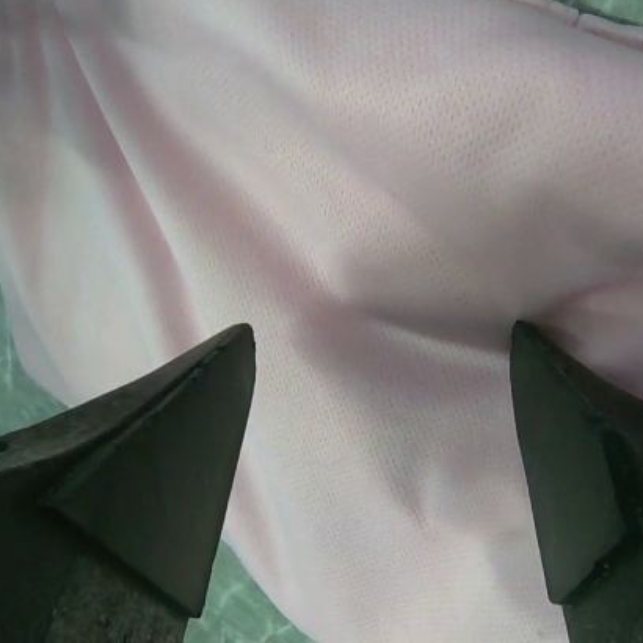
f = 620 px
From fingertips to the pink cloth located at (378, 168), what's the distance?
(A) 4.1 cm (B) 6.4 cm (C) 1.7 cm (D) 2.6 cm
(A)
